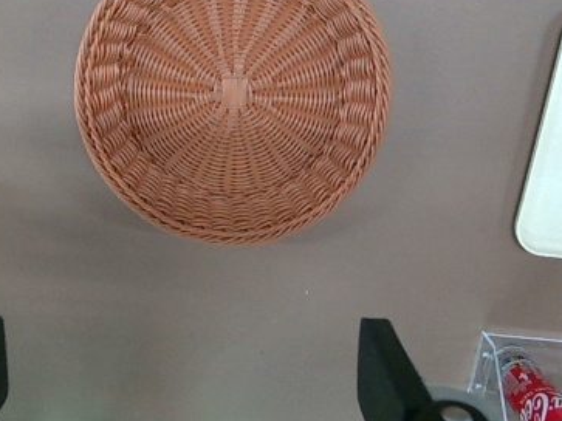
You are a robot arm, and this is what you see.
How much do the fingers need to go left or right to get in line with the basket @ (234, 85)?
right by 1.7 cm
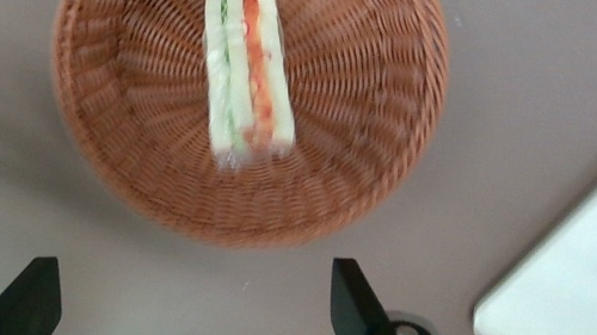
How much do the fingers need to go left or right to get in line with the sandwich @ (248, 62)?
right by 2.3 cm
